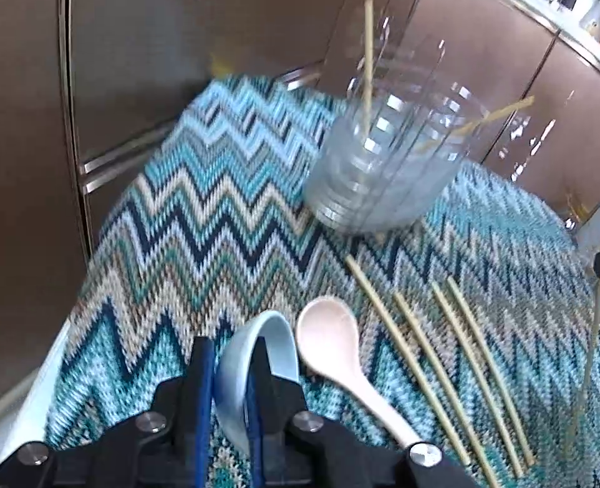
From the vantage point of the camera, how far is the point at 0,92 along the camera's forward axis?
0.211 m

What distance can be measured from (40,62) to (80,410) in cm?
26.2

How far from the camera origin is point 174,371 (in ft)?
0.693

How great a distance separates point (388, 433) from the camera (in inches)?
9.07

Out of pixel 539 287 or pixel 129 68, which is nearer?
pixel 129 68

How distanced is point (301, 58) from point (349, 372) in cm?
57.1

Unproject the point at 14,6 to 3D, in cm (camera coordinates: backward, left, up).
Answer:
(-17.5, 19.2, 17.4)

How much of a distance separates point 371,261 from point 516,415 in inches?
7.60

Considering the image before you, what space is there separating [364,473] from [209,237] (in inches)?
9.47

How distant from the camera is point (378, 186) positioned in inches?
11.60

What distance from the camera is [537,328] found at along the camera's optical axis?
352 mm

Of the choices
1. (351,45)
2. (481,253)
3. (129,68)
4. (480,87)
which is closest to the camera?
(129,68)

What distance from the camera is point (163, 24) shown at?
32.2cm

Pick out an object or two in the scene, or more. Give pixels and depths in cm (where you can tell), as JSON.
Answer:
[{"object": "clear holder", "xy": [391, 175]}, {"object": "zigzag cloth", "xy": [209, 238], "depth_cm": 28.6}, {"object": "pale blue ceramic spoon", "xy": [260, 332]}, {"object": "pink spoon", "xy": [329, 332], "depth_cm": 24.8}]

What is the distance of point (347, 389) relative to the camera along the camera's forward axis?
238mm

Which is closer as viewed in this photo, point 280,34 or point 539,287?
point 539,287

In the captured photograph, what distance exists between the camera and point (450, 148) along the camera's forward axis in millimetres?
296

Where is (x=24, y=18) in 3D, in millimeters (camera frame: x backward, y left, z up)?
(-189, 192, 170)
